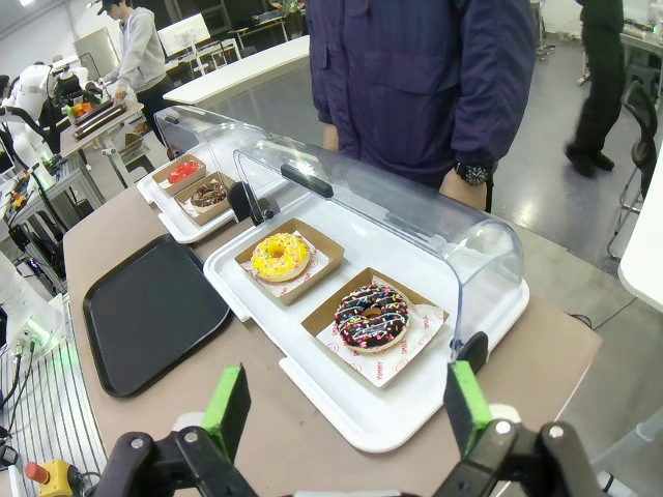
Teleop here, how wide is the small brown cardboard holder at (291,290) so I can set the jaws? Use centimeters. Roughly is fine. Number only.
13

The yellow donut less wide than 5 centimetres? (Y/N)
N

I'd like the distance from the camera to the yellow donut. Use centimeters. Roughly is fine. Number only.
56

